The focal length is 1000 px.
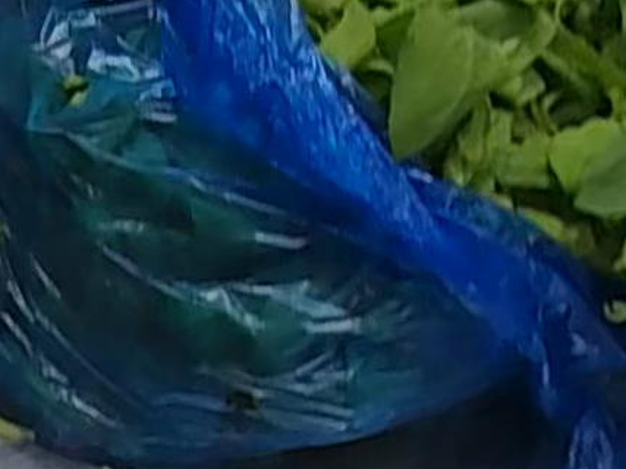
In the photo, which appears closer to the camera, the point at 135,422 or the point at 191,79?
the point at 191,79

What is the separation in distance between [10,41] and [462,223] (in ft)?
0.952

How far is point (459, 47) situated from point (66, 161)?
0.699 feet

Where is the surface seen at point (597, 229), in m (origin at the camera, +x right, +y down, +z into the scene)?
(0.149, -0.003, 0.571)

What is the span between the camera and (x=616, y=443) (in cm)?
63.7

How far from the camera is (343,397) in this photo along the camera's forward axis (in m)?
0.552

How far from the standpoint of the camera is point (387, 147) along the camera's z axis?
0.509m

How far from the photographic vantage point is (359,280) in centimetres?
53.1

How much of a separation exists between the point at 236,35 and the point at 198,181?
7.6 cm

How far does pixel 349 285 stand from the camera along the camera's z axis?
53.2cm

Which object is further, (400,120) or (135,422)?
(135,422)

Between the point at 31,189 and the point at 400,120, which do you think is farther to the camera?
the point at 31,189

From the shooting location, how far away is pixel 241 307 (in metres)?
0.529

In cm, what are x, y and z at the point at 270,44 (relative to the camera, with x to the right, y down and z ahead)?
(-2.2, -9.4, 49.7)

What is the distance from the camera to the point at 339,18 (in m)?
0.565

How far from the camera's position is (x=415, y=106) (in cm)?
49.5

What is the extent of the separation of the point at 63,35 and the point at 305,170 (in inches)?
7.03

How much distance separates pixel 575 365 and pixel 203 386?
207 millimetres

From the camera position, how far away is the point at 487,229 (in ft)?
1.707

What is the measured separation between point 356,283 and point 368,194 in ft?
0.180

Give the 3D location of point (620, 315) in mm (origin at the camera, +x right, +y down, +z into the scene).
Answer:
(157, 42, 557)
